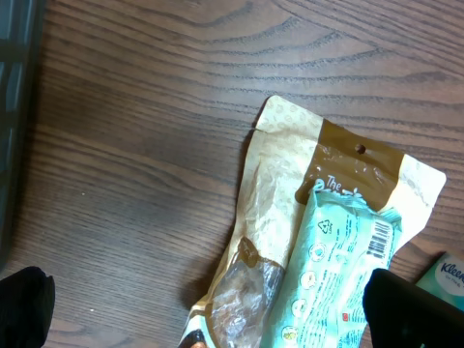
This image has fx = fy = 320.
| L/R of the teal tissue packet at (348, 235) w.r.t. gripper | Right. |
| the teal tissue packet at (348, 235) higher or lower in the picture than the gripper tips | Higher. |
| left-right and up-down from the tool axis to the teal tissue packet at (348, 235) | 10.0 cm to the right, 5.5 cm down. |
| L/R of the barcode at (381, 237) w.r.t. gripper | Right. |
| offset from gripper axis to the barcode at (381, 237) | 12.6 cm to the right, 6.1 cm down. |
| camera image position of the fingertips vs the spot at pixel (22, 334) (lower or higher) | Higher. |
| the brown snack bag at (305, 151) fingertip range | 15.1 cm. |
